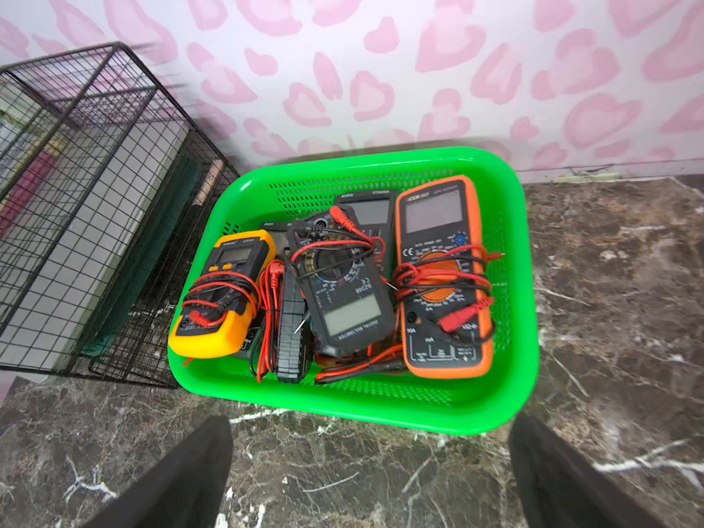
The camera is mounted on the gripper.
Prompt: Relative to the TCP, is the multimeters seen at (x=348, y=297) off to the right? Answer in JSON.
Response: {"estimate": false}

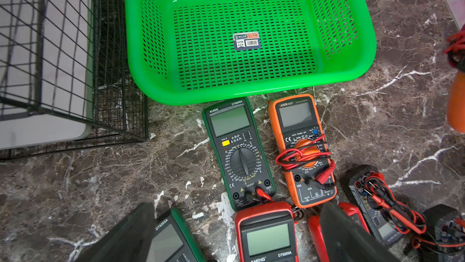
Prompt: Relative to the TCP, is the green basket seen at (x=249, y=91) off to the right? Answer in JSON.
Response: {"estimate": true}

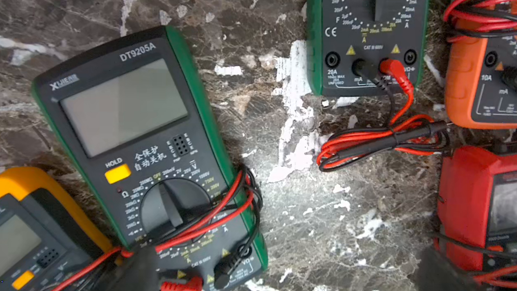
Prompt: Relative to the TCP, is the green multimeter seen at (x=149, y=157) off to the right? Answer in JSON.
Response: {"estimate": false}

